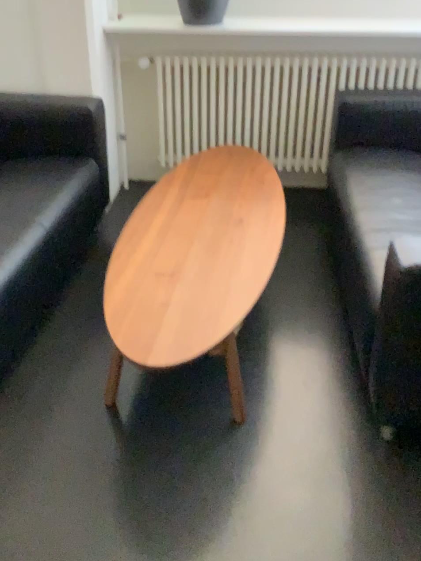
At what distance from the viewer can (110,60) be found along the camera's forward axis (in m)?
3.55

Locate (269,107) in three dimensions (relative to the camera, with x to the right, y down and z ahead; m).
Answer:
(0.31, -0.91, 3.73)

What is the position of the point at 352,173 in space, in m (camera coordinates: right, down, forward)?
(0.59, -0.45, 2.98)

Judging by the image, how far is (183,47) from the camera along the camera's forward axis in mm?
3678

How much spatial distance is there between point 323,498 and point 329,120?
2047 millimetres

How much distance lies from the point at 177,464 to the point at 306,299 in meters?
1.08

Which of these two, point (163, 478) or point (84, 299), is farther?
point (84, 299)

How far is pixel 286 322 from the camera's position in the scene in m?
2.79

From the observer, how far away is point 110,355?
2.45m

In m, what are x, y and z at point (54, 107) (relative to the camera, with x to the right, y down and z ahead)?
(-0.70, -0.78, 3.17)

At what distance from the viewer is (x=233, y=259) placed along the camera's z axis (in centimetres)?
241

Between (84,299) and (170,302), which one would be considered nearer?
(170,302)

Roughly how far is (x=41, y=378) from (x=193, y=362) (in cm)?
54

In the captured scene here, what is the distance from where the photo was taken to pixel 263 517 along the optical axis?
1971 mm

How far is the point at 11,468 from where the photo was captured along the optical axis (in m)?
2.12

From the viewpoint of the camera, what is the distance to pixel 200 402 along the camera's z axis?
7.78 feet

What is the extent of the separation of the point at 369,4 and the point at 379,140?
2.60 ft

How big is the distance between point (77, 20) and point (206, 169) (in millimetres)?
999

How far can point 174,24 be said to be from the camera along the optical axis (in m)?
3.59

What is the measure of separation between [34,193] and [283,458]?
1.48 m
